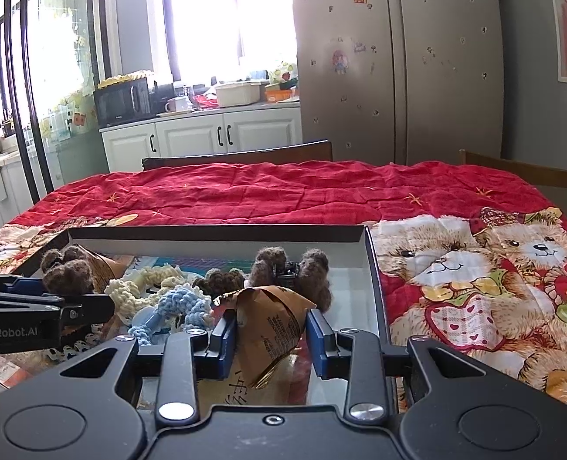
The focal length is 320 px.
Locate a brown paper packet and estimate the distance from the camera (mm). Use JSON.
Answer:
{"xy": [270, 325], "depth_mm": 123}

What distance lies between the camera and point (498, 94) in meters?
1.076

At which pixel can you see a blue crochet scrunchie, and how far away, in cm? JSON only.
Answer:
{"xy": [174, 307], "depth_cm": 19.6}

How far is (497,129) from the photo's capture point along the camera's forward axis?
1141 mm

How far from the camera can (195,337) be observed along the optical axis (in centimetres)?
9.1

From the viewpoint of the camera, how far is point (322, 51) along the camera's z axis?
115.1cm

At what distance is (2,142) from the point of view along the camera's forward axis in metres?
2.417

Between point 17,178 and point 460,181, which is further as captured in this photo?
point 17,178

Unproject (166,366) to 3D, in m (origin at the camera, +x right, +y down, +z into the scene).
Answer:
(-0.028, 0.033, 0.071)

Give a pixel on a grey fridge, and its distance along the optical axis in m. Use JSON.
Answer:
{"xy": [397, 60], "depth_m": 1.114}

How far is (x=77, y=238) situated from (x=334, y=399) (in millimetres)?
311

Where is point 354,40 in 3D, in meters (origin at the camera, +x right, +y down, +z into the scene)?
(0.283, -0.752, 1.108)

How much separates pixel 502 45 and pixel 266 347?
1522mm

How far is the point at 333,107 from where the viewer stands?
4.107 feet

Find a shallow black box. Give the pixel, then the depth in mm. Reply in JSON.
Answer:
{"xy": [375, 278], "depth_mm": 203}

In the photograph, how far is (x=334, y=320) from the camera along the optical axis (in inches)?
8.27

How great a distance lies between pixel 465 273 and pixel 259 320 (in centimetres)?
20.9

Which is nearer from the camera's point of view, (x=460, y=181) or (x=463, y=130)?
(x=460, y=181)

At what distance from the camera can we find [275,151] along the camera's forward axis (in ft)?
2.321

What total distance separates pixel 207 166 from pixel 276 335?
1.612 feet

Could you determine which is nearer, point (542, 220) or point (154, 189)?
point (542, 220)
